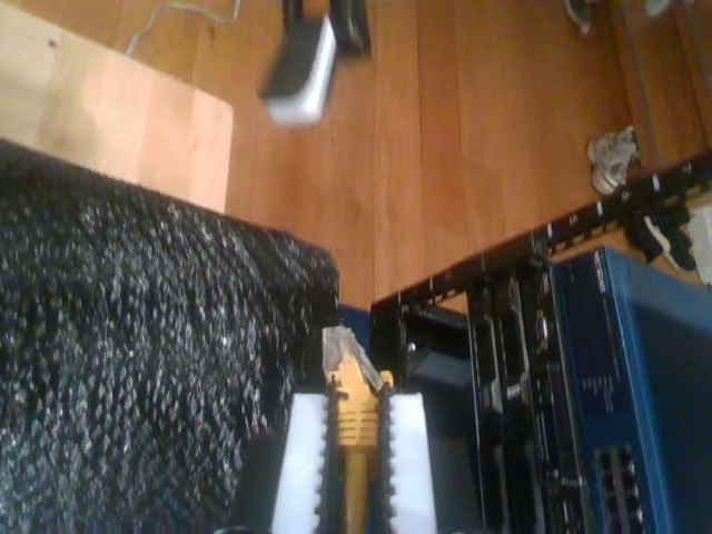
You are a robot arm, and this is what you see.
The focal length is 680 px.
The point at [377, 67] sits 7 feet from the camera.
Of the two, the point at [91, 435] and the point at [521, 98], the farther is the point at [521, 98].
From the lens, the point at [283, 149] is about 6 feet away.
